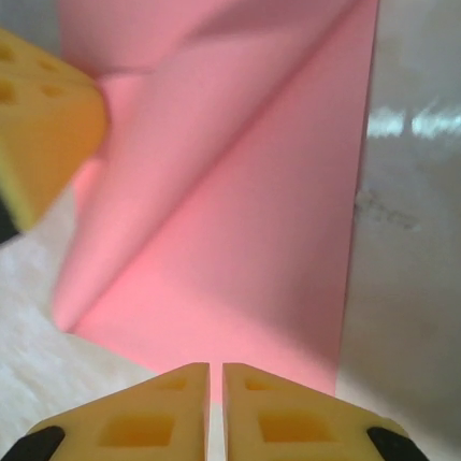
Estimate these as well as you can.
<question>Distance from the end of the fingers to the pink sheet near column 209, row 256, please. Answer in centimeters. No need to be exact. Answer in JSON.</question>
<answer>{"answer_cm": 3}</answer>
